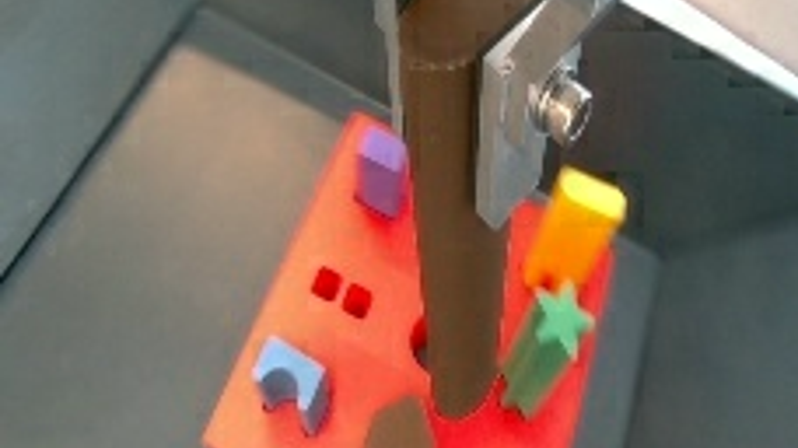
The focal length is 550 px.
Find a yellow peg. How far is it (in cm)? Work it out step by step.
Pixel: (582, 215)
Endpoints: (543, 224), (602, 246)
Size in the image = sqrt((602 - 543)^2 + (246 - 224)^2) = 63 px
Real size ≈ 4.0 cm
Distance from the camera = focal length * real size / size in the image = 550 * 4.0 / 63 = 34.9 cm
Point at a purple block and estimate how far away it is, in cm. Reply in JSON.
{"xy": [379, 155], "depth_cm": 38.9}
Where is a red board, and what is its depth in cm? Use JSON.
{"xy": [348, 292], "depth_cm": 40.7}
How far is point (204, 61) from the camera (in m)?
0.522
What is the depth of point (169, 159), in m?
0.482
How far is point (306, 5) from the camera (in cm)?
50.0
